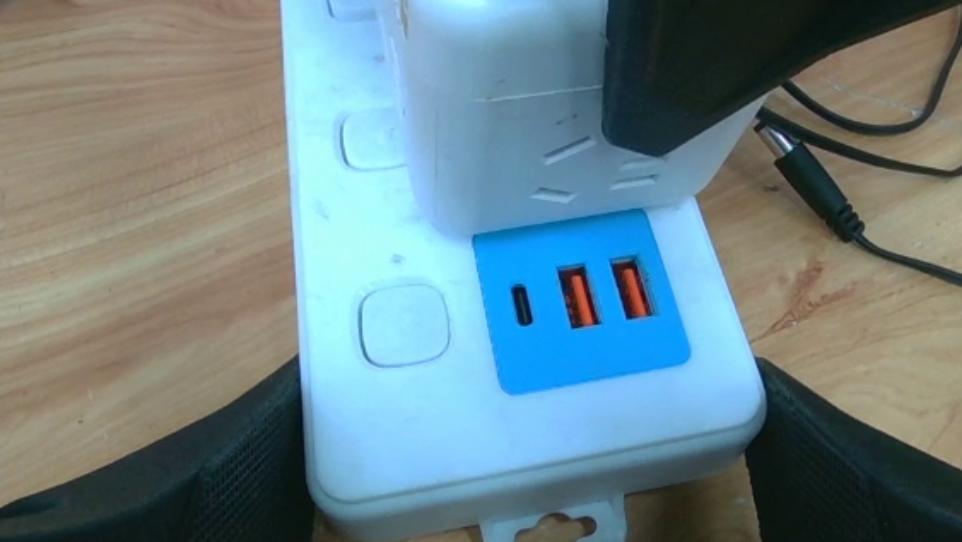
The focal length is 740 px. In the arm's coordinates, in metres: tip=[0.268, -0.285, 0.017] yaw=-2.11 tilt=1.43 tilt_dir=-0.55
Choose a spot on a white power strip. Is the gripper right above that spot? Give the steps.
White power strip: at (439, 453)
Where the gripper would land: (547, 373)
Error right in the picture ~ -0.017 m
Error up in the picture ~ -0.026 m
Picture right, in the arm's axes = (cos(yaw), sin(yaw)) = (cos(-2.11), sin(-2.11)) = (-0.513, -0.858)
Picture up, in the arm's axes = (-sin(yaw), cos(yaw)) = (0.858, -0.513)
Move = error right * picture right + error up * picture up = -0.017 * (-0.513, -0.858) + (-0.026) * (0.858, -0.513) = (-0.014, 0.028) m
Goal = tip + move = (0.268, -0.285) + (-0.014, 0.028) = (0.254, -0.257) m
Distance to move = sqrt((-0.014)**2 + 0.028**2) = 0.031 m
Lined up (within 0.02 m)? 0.031 >= 0.02, so no
